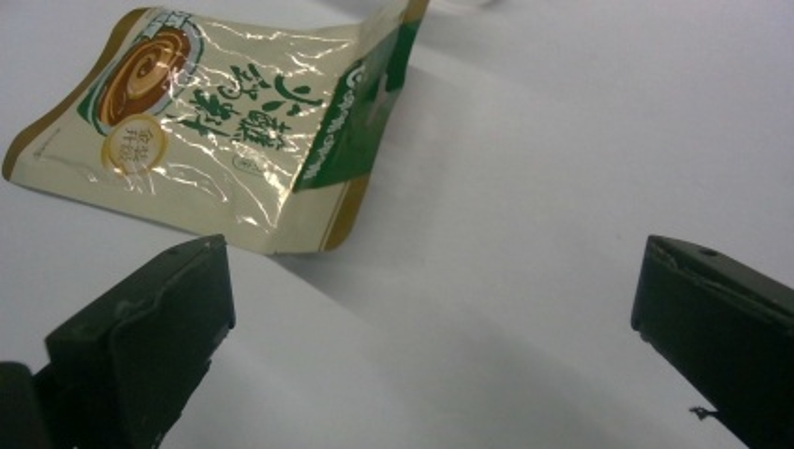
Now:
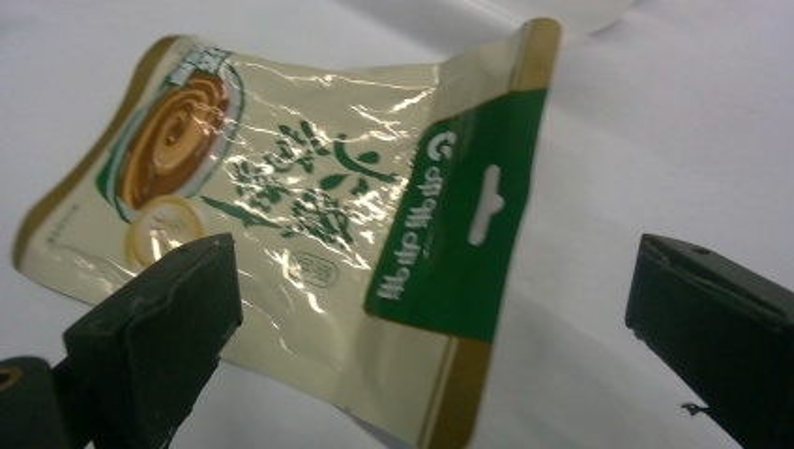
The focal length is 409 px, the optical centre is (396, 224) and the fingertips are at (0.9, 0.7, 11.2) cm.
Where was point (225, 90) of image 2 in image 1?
[188, 41]
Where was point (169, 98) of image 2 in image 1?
[141, 46]
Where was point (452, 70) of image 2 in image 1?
[366, 26]
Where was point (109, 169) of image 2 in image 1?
[90, 99]
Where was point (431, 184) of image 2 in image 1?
[347, 101]
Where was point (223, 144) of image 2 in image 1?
[185, 78]
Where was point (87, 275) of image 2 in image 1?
[67, 177]
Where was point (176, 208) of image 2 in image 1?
[145, 123]
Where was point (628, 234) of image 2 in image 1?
[497, 138]
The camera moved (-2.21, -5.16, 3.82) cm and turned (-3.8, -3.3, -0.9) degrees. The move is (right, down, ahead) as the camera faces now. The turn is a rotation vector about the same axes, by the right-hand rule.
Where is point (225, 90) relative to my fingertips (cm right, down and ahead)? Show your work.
Same point in image 1: (188, 41)
Lens distortion: small
Without the rotation = (188, 41) rotated by (3.8, 3.3, 0.9) degrees = (214, 10)
Parallax in y = 10 - 90 = -80 px
Pixels from centre = 10 - 224 = -214 px
Depth = (focal length * move down - pixels from centre * move ahead) / parallax = (409 * (-5.16) - (-214) * 3.82) / (-80) = (-2110.44 - (-817.48)) / (-80) = -1292.96 / (-80) = 16.2 cm
Right of the camera = (x - centre x) * depth / focal length = (225 - 396) * 16.2 / 409 = -6.8 cm
Down from the camera = (y - centre y) * depth / focal length = (90 - 224) * 16.2 / 409 = -5.3 cm
Offset = (right, down, depth) - fingertips = (-6.8, -5.3, 16.2) - (0.9, 0.7, 11.2) = (-7.7, -6.0, 5.0) cm
Is that point where the fingertips would close? no
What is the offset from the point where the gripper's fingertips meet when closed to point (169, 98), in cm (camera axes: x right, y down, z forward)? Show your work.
Same point in image 1: (141, 46)
Lens distortion: small
Without the rotation = (141, 46) rotated by (3.8, 3.3, 0.9) degrees = (168, 16)
Parallax in y = 16 - 98 = -82 px
Pixels from centre = 16 - 224 = -208 px
Depth = (focal length * move down - pixels from centre * move ahead) / parallax = (409 * (-5.16) - (-208) * 3.82) / (-82) = (-2110.44 - (-794.56)) / (-82) = -1315.88 / (-82) = 16.0 cm
Right of the camera = (x - centre x) * depth / focal length = (169 - 396) * 16.0 / 409 = -8.9 cm
Down from the camera = (y - centre y) * depth / focal length = (98 - 224) * 16.0 / 409 = -4.9 cm
Offset = (right, down, depth) - fingertips = (-8.9, -4.9, 16.0) - (0.9, 0.7, 11.2) = (-9.8, -5.6, 4.8) cm
Is that point where the fingertips would close? no
